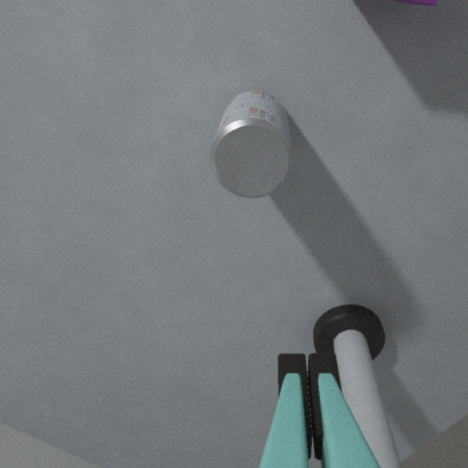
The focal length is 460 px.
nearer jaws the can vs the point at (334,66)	the can
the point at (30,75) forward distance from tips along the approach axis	36.3 centimeters
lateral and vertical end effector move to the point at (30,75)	left: 24.5 centimeters / up: 1.5 centimeters
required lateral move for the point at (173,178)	left
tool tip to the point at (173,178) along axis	35.9 centimeters
